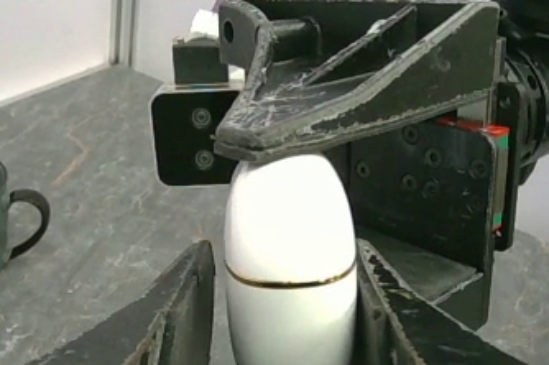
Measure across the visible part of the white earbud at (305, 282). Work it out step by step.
Real size ≈ 2.3 cm
Opposite edges: (226, 282), (355, 282)
Size in pixels = 355 - 226 = 129 px
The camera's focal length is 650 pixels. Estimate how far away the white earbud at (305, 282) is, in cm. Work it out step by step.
Distance from the camera = focal length · real size / size in pixels = 650 · 2.3 / 129 = 11.6 cm
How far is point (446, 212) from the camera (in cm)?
18.5
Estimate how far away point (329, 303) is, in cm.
11.0
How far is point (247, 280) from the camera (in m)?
0.11
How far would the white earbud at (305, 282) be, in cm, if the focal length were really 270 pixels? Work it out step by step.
Distance from the camera = focal length · real size / size in pixels = 270 · 2.3 / 129 = 4.8 cm
